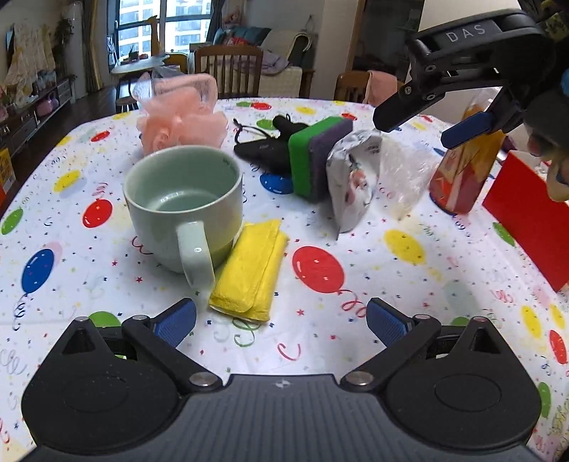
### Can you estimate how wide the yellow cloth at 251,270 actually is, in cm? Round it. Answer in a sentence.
In reality, the yellow cloth at 251,270 is 4 centimetres wide.

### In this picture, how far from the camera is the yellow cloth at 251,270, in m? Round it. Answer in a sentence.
The camera sees the yellow cloth at 251,270 at a depth of 0.19 metres.

